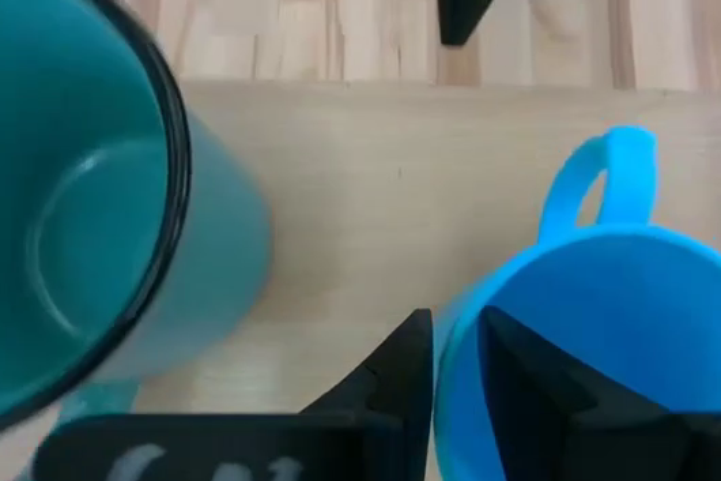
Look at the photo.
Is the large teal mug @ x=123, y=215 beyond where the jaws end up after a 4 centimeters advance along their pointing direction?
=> yes
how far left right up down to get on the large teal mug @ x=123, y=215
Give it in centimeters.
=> left 13.9 centimeters / up 0.3 centimeters
